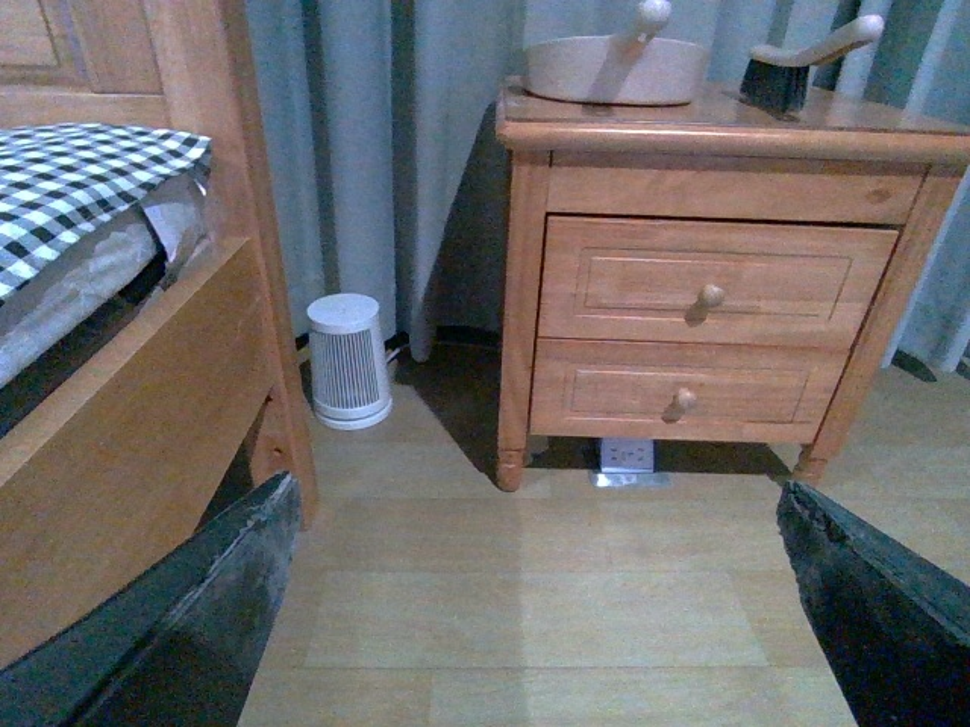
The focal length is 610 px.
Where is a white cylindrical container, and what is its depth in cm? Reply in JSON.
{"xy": [349, 364], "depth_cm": 93.9}
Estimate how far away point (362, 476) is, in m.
0.89
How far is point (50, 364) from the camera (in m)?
0.36
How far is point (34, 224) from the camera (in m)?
0.35
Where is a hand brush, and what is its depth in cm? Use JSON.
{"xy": [776, 76], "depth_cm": 70.3}
